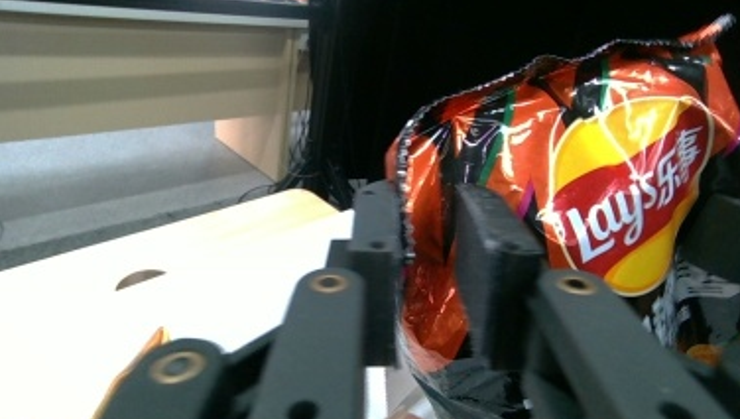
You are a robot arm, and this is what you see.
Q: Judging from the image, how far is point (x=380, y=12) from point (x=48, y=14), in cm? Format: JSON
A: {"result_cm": 90.3}
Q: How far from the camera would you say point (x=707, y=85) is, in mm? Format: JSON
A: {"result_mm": 131}
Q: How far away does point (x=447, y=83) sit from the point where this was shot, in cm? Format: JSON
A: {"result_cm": 122.9}
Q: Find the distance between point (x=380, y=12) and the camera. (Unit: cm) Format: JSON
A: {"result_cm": 131.9}
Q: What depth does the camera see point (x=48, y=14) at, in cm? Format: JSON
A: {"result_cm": 114.9}
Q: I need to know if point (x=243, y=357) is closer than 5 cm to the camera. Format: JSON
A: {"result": false}
